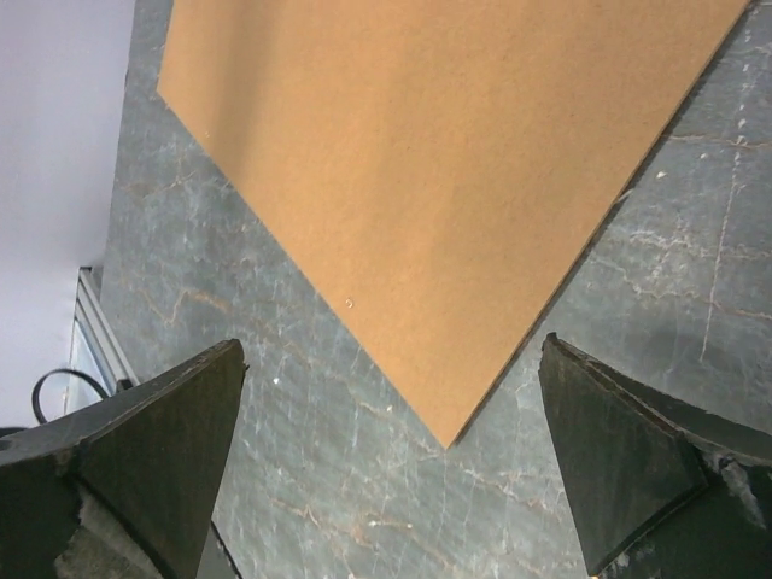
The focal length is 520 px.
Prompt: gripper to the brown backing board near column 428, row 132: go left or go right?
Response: right

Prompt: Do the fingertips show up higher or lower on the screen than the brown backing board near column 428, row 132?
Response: lower

